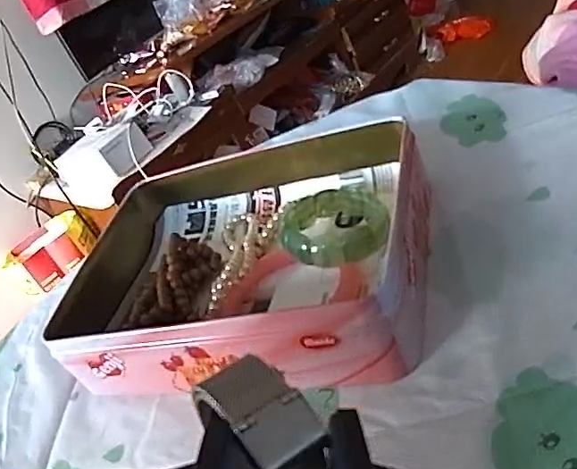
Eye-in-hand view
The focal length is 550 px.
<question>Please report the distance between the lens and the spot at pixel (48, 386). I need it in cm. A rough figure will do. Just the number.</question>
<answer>32</answer>
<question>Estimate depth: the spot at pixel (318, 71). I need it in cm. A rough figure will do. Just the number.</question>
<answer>176</answer>
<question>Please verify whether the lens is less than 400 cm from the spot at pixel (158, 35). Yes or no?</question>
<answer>yes</answer>
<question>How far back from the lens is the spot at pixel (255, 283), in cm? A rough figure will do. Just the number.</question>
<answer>31</answer>
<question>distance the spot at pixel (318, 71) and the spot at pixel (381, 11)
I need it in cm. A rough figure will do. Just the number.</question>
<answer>39</answer>
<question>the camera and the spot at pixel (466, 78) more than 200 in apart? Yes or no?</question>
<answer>no</answer>
